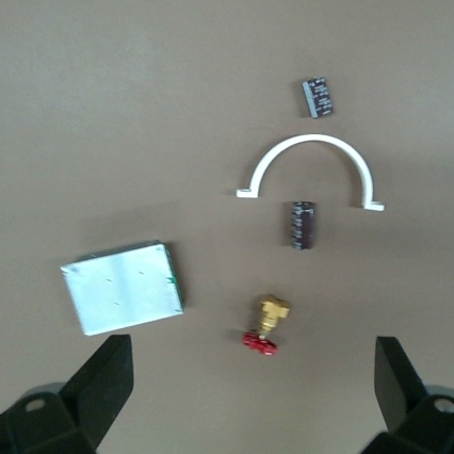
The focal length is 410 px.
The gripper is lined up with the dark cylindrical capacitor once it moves 4.1 centimeters to the right and 2.0 centimeters up.
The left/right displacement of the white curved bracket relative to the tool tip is 2.7 centimeters to the left.
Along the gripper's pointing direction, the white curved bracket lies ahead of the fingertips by 37.9 centimeters.
